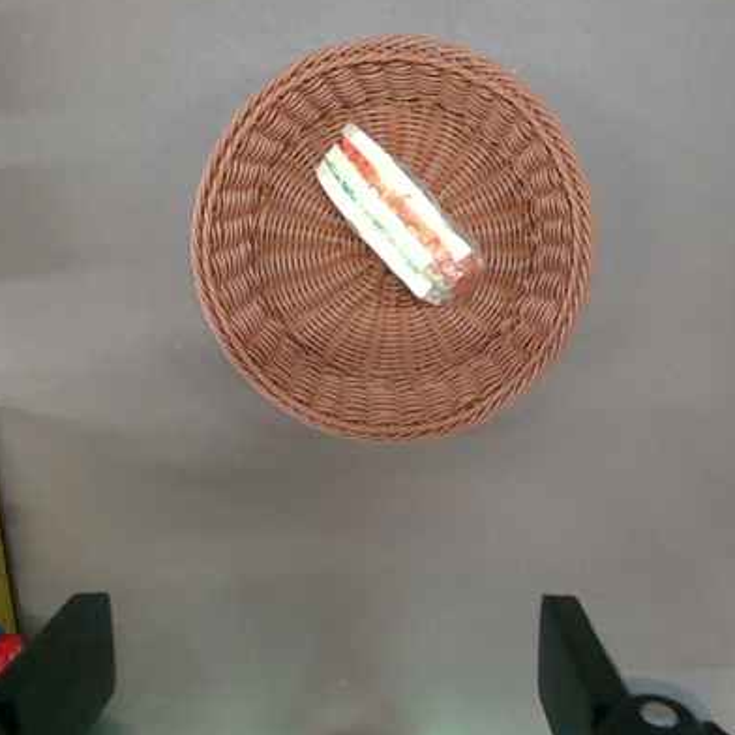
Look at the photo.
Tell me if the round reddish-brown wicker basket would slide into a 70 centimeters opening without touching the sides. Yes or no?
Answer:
Yes
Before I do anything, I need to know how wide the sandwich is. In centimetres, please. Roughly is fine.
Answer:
5 centimeters
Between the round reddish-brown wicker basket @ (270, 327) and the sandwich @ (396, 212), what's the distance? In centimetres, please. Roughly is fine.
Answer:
16 centimeters
